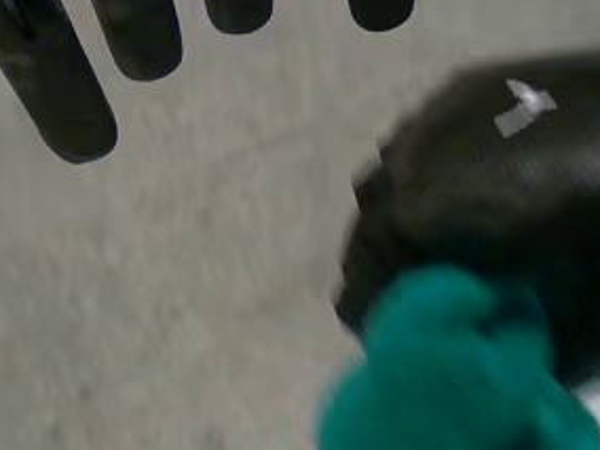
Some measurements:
From where this photo was taken, how far away is the spot at pixel <290, 75>? Answer in a sentence. Answer: The spot at pixel <290, 75> has a depth from the camera of 88.0 centimeters.
I need to know if the spot at pixel <225, 129> is closer than 200 centimeters to the camera. Return a boolean. Answer: true
What's the distance to the spot at pixel <87, 448> from the camera position? Answer in a sentence. Answer: The spot at pixel <87, 448> has a depth from the camera of 69.7 centimeters.
Estimate the real-world distance between the spot at pixel <30, 191> and the spot at pixel <87, 448>. Answer in a sentence. Answer: distance from the spot at pixel <30, 191> to the spot at pixel <87, 448> is roughly 21.7 centimeters
Report the depth value at the spot at pixel <30, 191>. Answer in a sentence. Answer: The distance from the camera to the spot at pixel <30, 191> comes out to 72.0 centimeters.
The spot at pixel <225, 129> is how far from the spot at pixel <136, 165>? Answer in a sentence. Answer: A string stretched from the spot at pixel <136, 165> to the spot at pixel <225, 129> would measure 9.9 centimeters.
Taking 33 centimeters as the threshold, is the spot at pixel <127, 254> beyond it from the camera? Return a boolean. Answer: true
